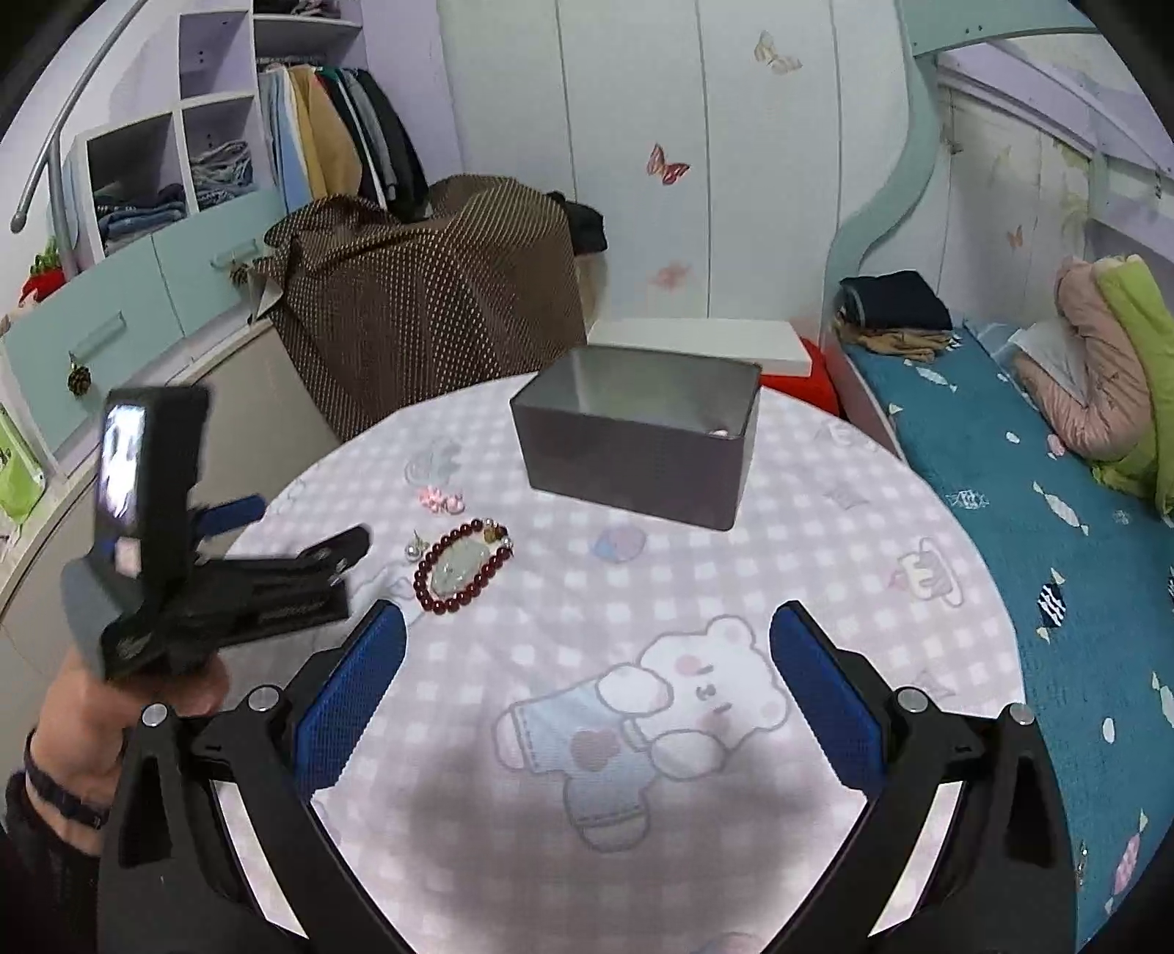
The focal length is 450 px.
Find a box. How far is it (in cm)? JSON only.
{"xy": [646, 432], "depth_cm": 24.4}
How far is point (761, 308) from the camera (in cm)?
129.5
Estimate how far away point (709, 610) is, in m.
0.224
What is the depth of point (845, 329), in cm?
107.1
